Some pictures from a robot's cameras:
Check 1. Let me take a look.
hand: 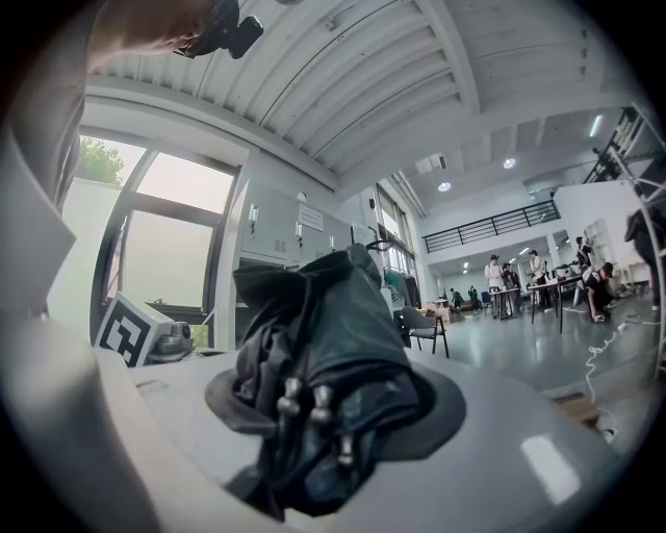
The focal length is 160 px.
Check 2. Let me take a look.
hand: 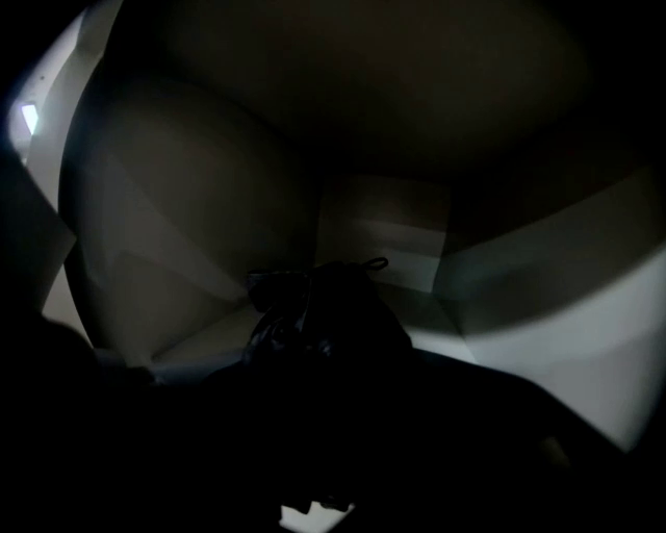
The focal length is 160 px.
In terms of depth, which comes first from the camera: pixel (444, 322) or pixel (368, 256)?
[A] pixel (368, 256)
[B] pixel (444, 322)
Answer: B
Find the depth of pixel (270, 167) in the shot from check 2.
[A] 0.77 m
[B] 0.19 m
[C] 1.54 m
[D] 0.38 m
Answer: B
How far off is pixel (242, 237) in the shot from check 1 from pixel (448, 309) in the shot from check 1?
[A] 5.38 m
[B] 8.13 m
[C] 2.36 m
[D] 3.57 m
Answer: A
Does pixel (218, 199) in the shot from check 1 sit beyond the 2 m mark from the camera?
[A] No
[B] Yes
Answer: A
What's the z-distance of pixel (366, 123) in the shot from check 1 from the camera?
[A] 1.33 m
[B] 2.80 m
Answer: A
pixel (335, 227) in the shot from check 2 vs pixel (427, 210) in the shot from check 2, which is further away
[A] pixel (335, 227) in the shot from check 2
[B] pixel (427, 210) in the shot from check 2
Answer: A
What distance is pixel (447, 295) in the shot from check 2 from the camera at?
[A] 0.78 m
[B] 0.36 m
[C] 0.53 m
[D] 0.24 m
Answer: D
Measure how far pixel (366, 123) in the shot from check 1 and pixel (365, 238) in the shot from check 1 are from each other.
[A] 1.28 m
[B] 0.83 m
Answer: A
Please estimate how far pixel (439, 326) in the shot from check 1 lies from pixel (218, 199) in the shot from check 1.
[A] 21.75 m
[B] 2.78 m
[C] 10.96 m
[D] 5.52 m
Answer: B
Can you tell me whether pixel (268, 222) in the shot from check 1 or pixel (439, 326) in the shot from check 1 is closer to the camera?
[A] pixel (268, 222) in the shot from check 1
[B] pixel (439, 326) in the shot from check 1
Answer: A
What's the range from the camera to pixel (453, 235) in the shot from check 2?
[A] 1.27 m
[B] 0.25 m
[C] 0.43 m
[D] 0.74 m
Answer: B
